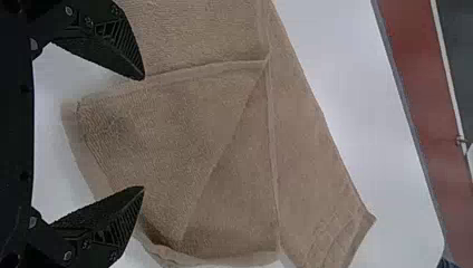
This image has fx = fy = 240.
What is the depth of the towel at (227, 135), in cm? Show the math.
True size ≈ 28.3 cm
Opposite edges: (98, 197), (313, 95)
Size in pixels = √((313 - 98)² + (197 - 95)²) = 238 px
Depth = focal length · true size / size in pixels = 240 · 28.3 / 238 = 28.5 cm
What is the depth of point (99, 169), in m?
0.217
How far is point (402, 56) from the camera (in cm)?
205.8
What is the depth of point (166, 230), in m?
0.246
